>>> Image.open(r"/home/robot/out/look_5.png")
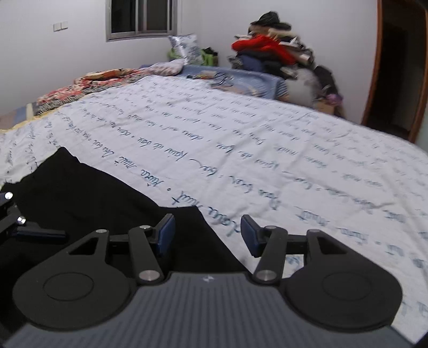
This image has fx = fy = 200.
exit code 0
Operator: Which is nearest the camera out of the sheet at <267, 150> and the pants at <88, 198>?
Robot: the pants
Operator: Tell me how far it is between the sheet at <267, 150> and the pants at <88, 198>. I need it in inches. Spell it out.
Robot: eleven inches
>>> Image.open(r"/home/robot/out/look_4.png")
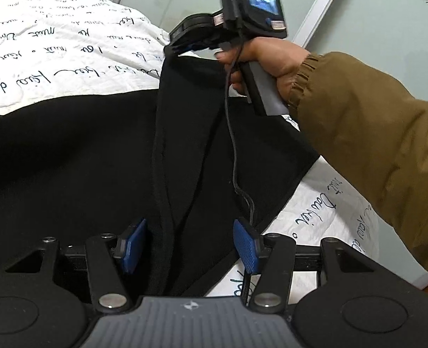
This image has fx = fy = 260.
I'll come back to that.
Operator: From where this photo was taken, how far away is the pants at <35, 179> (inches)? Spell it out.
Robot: five inches
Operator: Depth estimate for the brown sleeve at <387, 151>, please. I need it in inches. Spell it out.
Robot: seven inches
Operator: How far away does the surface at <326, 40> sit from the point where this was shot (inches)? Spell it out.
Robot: twenty-two inches
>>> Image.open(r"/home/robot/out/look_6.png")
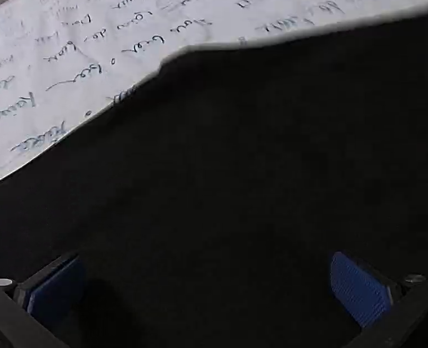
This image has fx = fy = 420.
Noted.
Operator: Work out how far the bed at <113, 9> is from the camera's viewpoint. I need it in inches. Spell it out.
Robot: seventeen inches
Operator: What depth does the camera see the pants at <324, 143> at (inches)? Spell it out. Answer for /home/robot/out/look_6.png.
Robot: eight inches
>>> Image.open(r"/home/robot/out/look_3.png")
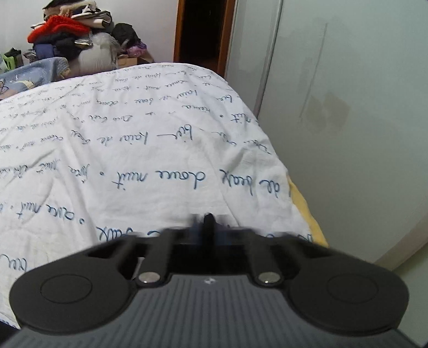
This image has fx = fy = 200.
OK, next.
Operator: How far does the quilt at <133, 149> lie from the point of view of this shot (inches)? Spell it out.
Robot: nine inches
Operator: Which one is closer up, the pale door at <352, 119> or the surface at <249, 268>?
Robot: the surface at <249, 268>
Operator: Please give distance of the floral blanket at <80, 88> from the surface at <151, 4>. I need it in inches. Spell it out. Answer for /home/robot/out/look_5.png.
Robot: eighty inches
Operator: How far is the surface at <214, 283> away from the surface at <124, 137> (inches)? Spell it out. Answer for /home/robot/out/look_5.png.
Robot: fourteen inches
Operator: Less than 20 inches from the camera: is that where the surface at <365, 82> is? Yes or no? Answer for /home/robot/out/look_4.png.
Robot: yes
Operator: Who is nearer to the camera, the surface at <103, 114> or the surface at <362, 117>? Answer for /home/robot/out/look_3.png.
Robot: the surface at <103, 114>
